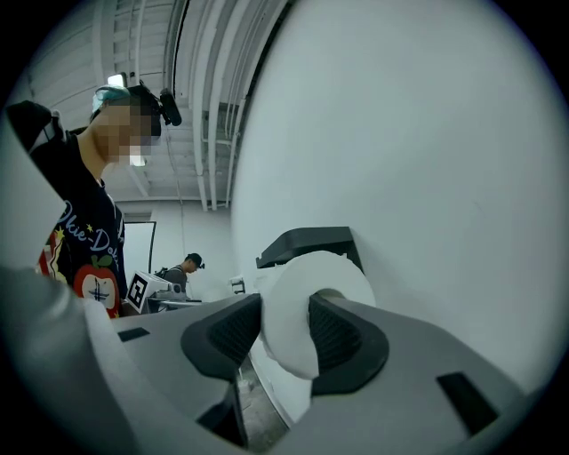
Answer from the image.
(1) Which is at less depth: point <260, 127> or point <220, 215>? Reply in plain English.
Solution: Point <260, 127> is closer.
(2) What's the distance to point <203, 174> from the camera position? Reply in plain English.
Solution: 1.58 m, roughly.
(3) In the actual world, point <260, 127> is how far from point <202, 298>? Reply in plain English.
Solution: It's about 2.13 m.
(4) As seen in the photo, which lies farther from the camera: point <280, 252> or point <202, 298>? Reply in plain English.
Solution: I think point <202, 298>.
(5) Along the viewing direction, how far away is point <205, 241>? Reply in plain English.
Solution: That's 2.03 m.
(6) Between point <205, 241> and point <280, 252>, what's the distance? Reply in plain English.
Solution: Around 2.29 m, point to point.
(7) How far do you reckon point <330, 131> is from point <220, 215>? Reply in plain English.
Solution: The distance is about 2.48 m.
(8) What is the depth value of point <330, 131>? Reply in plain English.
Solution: About 0.20 m.
